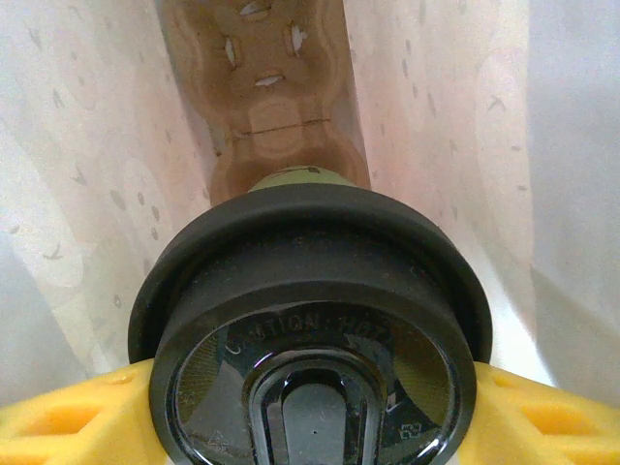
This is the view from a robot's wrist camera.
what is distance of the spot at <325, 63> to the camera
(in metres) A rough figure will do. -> Around 0.24 m.
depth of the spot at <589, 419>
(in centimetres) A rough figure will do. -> Around 7 cm.
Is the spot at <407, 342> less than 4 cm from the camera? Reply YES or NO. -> NO.
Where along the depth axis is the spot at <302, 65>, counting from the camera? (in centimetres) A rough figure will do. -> Around 26 cm.
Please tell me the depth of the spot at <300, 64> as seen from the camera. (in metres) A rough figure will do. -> Around 0.26 m.
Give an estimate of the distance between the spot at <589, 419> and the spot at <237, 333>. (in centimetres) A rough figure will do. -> Around 6 cm.
